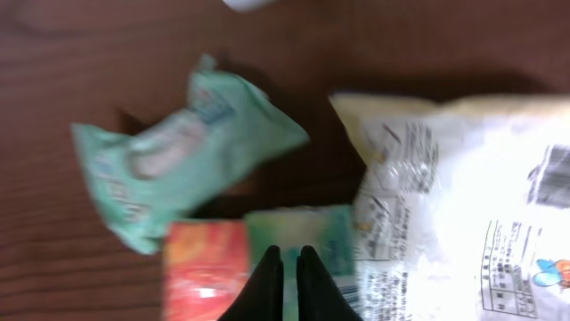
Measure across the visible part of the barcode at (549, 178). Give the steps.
Physical size ≈ 2.4 cm
Endpoints: (549, 147), (549, 205)
Size in pixels = 205 - 147 = 58 px
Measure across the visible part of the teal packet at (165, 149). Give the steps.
Physical size ≈ 10.4 cm
Endpoints: (94, 202), (254, 85)
Size in pixels = √((254 - 94)² + (202 - 85)²) = 198 px
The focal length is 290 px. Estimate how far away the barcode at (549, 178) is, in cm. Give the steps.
Depth = focal length × physical size / size in pixels = 290 × 2.4 / 58 = 12.0 cm
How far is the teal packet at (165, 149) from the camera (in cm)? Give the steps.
Depth = focal length × physical size / size in pixels = 290 × 10.4 / 198 = 15.2 cm
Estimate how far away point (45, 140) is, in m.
0.197
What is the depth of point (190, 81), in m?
0.190
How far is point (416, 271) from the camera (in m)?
0.125
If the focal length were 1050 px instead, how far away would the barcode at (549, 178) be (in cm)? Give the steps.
Depth = focal length × physical size / size in pixels = 1050 × 2.4 / 58 = 43.4 cm
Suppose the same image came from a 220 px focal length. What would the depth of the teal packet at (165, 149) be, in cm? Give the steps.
Depth = focal length × physical size / size in pixels = 220 × 10.4 / 198 = 11.6 cm
